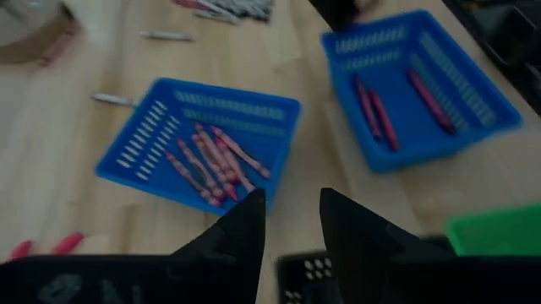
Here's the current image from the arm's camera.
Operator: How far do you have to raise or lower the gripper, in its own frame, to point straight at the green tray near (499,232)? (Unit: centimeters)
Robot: 6.4cm down
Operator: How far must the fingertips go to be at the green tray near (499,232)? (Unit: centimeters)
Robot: About 17.8cm
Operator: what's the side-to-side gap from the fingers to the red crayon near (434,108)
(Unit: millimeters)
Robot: 152mm right
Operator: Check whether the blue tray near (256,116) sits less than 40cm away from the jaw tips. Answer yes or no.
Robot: Yes
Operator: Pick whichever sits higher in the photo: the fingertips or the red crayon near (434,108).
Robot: The red crayon near (434,108)
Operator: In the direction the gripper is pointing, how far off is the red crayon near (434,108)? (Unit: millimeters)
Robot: About 175mm
